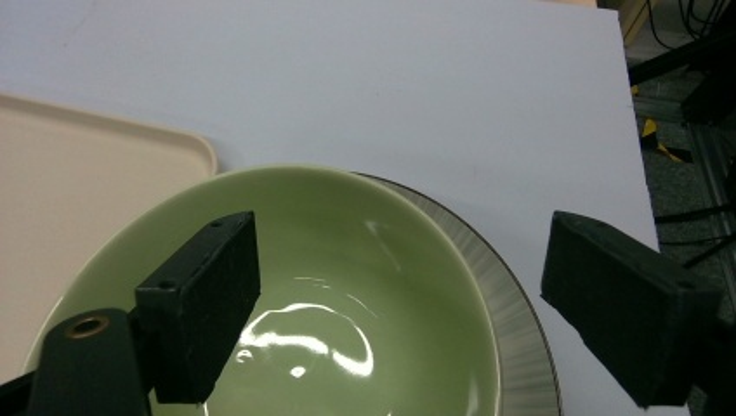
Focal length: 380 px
Operator: As seen in the photo, which lies farther from the camera: the point at x=690, y=96 or the point at x=268, y=122?
Robot: the point at x=690, y=96
Operator: Next, the distance between the point at x=690, y=96 and the point at x=77, y=155.
Robot: approximately 1.574 metres
Operator: how far away is the point at x=394, y=33 from the camera in this shot
Robot: approximately 0.298 metres
Operator: which is deeper the point at x=318, y=136 or the point at x=686, y=188
Robot: the point at x=686, y=188
